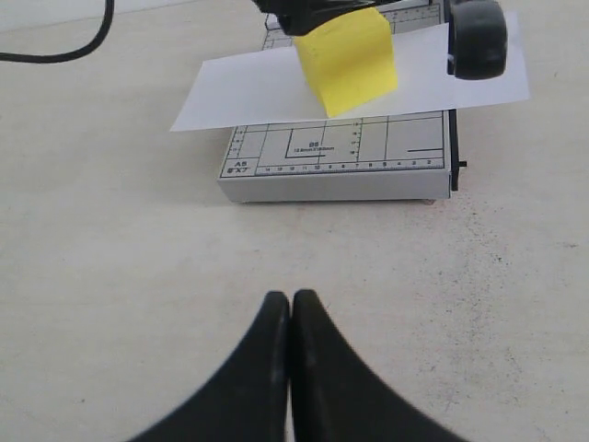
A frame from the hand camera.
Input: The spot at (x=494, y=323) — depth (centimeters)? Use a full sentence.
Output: The distance from the camera to the spot at (x=494, y=323) is 27.8 centimeters.
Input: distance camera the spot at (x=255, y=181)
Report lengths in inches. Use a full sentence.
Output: The estimated depth of the spot at (x=255, y=181) from the camera is 14.1 inches.
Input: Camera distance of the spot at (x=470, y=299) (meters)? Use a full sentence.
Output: The estimated depth of the spot at (x=470, y=299) from the camera is 0.290 meters.
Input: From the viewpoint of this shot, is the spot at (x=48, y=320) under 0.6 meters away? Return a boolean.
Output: True
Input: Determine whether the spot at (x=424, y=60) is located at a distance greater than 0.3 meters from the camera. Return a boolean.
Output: True
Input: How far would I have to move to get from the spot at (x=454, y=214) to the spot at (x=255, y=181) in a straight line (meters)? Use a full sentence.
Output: The Euclidean distance from the spot at (x=454, y=214) to the spot at (x=255, y=181) measures 0.151 meters.
